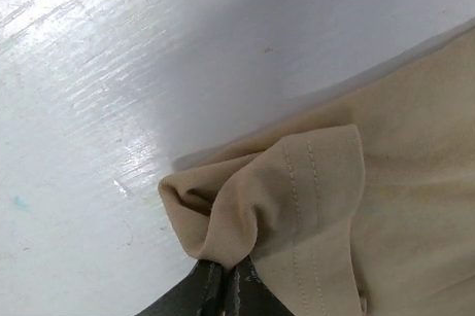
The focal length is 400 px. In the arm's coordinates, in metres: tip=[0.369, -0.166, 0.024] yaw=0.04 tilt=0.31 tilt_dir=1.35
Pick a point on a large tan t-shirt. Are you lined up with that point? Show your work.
Large tan t-shirt: at (409, 207)
Spot straight below the gripper: (229, 230)
Offset right in the picture: about 0.071 m
Offset up in the picture: about 0.009 m
Picture right, in the arm's axes = (cos(yaw), sin(yaw)) = (cos(0.04), sin(0.04)) = (0.999, 0.040)
Picture up, in the arm's axes = (-sin(yaw), cos(yaw)) = (-0.040, 0.999)
Move = offset right * picture right + offset up * picture up = 0.071 * (0.999, 0.040) + 0.009 * (-0.040, 0.999) = (0.071, 0.012) m
New position = tip + move = (0.369, -0.166) + (0.071, 0.012) = (0.440, -0.154) m
Distance to move = sqrt(0.071^2 + 0.012^2) = 0.072 m
Lined up (within 0.02 m)? 0.072 >= 0.02, so no
